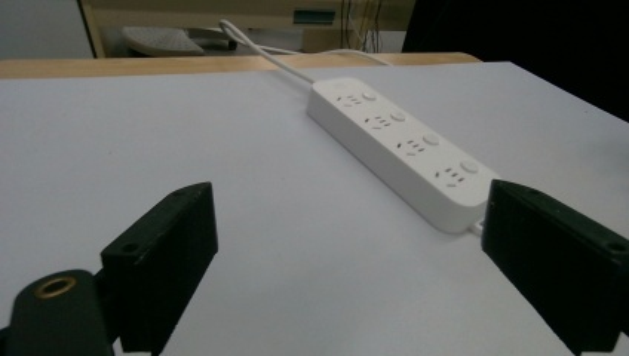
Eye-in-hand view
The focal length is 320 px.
Which is the closer of the two, the strip located at (401, 146) or the spot at pixel (284, 236)? Reply in plain English.
Answer: the spot at pixel (284, 236)
quick q: the spot at pixel (55, 260) under 78 mm from the cam? (Y/N)
Answer: N
Range to the spot at pixel (570, 249)? Reply in plain English.
Answer: Estimated at 69 mm.
Estimate the camera's range to the spot at pixel (350, 117). Reply in plain English.
Answer: 297 mm from the camera.
Let me know the depth of the spot at pixel (312, 215). Reply in plain English.
Answer: I'd say 242 mm.
